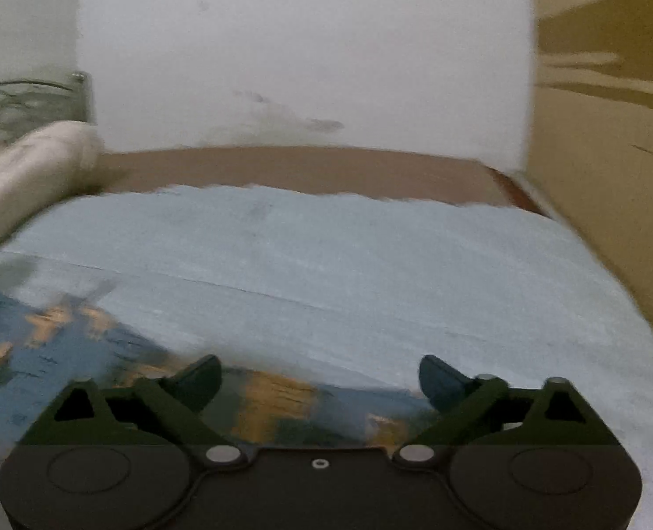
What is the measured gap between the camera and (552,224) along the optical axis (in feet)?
1.41

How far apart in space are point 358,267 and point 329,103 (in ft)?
3.54

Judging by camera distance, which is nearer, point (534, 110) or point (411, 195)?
point (411, 195)

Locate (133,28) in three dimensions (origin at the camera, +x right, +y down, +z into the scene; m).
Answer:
(-1.004, -1.266, 1.174)

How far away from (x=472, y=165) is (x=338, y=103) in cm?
57.3

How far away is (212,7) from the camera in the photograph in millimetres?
1081

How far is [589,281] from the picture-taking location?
309 millimetres

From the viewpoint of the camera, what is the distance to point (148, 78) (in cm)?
131.7

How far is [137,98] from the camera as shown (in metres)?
1.39

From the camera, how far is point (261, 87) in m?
1.25

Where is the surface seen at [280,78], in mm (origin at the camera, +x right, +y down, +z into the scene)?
(-188, -778, 1210)

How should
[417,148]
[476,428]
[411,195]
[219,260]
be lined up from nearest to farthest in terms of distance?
[476,428] < [219,260] < [411,195] < [417,148]

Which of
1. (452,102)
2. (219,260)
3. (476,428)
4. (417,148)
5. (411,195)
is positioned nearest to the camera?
(476,428)

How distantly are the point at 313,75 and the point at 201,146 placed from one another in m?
0.64

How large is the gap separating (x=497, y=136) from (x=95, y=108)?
2.13m

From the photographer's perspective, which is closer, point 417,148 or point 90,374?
point 90,374

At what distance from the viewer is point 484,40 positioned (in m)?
0.92

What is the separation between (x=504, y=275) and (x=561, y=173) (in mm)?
687

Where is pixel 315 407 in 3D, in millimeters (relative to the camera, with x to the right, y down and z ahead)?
(-7, 90, 196)

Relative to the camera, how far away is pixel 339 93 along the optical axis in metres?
1.19

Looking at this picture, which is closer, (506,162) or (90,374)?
(90,374)

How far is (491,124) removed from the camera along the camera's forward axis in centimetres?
107.9

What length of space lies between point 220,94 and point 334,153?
0.64 m
